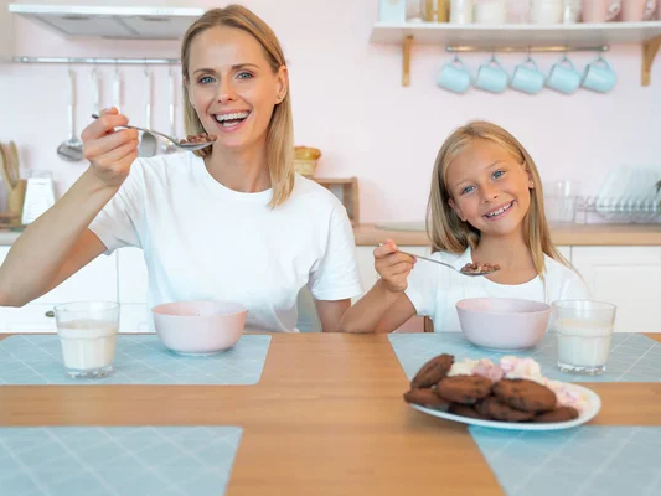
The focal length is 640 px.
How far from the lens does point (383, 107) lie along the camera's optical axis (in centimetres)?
269

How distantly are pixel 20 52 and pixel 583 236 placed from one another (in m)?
2.28

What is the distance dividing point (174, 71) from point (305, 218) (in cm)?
151

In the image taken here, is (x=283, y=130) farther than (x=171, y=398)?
Yes

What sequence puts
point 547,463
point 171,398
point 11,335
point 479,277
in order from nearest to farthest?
point 547,463
point 171,398
point 11,335
point 479,277

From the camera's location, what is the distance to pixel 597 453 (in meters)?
0.62

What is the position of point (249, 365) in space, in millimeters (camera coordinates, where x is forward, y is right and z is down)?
(916, -115, 167)

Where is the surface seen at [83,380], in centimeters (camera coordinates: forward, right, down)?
(85, -32, 17)

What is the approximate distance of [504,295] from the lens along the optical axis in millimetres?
1402

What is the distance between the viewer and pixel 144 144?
2570 millimetres

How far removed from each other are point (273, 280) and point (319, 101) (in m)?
1.47

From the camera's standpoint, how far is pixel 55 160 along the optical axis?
265 centimetres

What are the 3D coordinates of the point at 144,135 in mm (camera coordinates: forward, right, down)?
(2573, -743, -449)

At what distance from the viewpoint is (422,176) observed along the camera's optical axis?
2.71 meters

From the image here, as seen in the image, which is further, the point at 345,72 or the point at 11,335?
the point at 345,72

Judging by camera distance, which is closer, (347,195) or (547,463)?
(547,463)

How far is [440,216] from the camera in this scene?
60.5 inches

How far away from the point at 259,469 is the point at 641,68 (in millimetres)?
2657

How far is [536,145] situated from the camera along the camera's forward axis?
8.87 feet

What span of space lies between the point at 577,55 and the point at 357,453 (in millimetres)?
2477

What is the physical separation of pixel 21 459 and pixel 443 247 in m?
1.12

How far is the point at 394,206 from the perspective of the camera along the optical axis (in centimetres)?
273

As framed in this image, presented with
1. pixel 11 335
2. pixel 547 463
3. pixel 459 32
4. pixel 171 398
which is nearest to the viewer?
pixel 547 463
